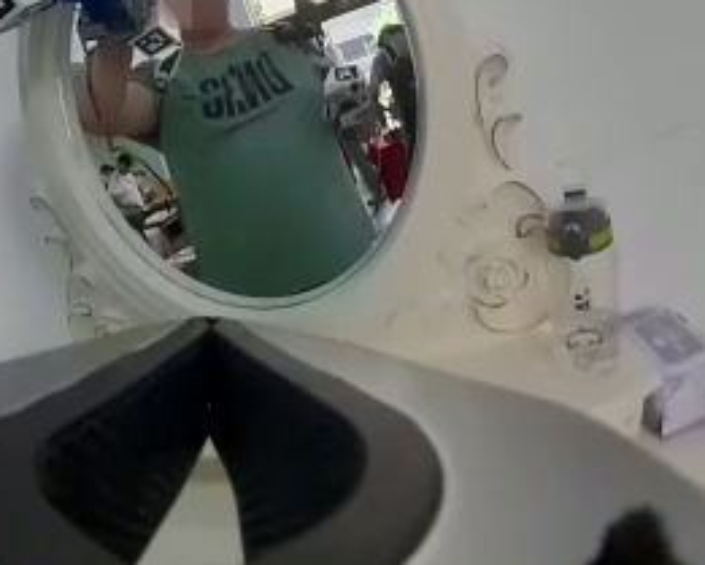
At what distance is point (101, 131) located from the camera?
0.44 meters

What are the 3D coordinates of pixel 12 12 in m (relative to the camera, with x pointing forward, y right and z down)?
(0.216, -0.290, -0.219)

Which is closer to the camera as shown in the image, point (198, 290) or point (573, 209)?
point (573, 209)

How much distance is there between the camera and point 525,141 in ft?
1.35

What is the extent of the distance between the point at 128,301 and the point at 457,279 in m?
0.40

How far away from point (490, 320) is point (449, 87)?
0.26m

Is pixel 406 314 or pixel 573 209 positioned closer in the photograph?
pixel 573 209

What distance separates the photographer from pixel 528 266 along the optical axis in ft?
1.54

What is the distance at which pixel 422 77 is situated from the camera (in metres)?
0.38

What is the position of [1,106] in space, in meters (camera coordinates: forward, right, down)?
(0.380, -0.468, -0.207)

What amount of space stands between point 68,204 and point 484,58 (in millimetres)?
526

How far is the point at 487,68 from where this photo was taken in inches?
14.78

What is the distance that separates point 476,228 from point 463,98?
0.14 metres

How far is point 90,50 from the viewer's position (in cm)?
38.5

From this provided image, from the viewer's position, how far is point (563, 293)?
1.559ft

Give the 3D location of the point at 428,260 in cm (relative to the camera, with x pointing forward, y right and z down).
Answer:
(47.0, 8.1, -2.2)

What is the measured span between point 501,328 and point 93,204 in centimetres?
52.8

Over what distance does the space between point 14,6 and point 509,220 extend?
1.761 feet

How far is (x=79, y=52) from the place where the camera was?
0.38 m

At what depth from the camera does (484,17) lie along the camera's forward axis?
354 millimetres
